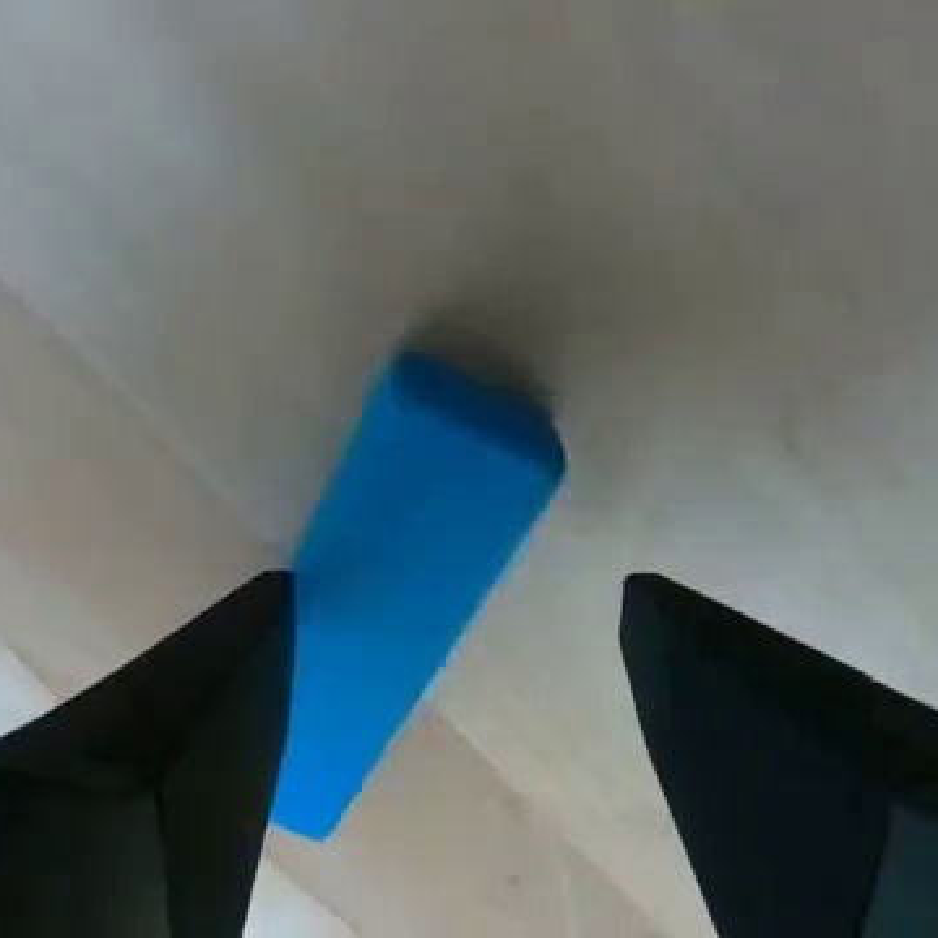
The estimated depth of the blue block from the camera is 11.1 centimeters.
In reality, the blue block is 2.5 centimeters wide.
